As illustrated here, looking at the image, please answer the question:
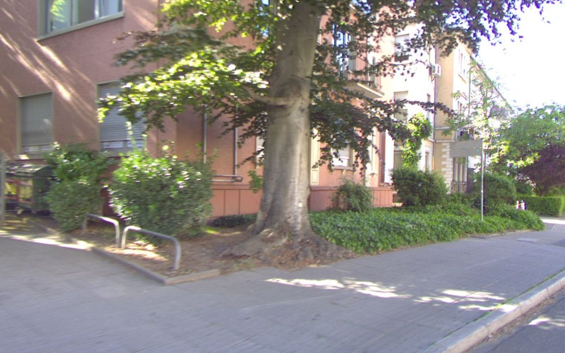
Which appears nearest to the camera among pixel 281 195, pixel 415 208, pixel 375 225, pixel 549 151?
pixel 281 195

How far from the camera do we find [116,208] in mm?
8196

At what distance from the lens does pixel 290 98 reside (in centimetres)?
876

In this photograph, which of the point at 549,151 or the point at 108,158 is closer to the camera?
the point at 108,158

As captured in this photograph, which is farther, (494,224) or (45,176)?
(494,224)

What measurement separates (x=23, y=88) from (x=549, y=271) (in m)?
15.2

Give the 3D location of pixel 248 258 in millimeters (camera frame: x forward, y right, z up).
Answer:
(7784, -586, -1347)

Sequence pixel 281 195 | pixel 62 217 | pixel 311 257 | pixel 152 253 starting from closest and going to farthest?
pixel 152 253, pixel 311 257, pixel 281 195, pixel 62 217

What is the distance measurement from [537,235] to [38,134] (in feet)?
53.1

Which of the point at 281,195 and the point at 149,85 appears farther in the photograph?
the point at 281,195

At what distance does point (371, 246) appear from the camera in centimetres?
990

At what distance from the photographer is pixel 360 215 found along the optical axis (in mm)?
12918

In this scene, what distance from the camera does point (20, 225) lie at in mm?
10981

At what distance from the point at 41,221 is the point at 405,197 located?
1230 cm

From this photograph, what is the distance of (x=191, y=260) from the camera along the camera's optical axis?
7.40m

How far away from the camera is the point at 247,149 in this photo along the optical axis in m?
13.7

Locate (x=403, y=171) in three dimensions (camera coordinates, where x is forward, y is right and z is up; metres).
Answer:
(17.29, 4.44, 0.18)

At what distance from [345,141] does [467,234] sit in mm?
6243

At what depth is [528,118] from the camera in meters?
30.2

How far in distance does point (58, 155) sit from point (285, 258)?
6.15 metres

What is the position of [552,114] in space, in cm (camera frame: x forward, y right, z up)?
(2938, 1662, 369)

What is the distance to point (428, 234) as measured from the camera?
12250mm

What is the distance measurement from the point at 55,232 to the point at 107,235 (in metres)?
1.38
